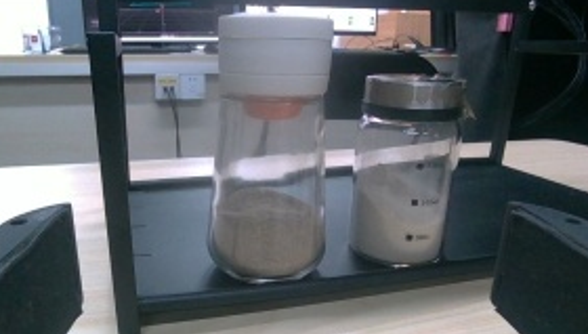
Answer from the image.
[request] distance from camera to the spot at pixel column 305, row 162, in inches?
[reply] About 10.7 in.
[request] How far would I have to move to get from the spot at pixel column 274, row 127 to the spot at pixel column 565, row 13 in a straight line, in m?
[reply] The distance is about 1.768 m.
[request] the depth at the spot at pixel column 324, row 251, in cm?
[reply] Approximately 31.2 cm.
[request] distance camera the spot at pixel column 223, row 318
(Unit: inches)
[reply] The spot at pixel column 223, row 318 sits about 10.8 in away.
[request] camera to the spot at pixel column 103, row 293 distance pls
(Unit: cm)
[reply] It's roughly 29.4 cm from the lens.
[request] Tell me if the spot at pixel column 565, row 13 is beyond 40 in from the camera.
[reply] Yep
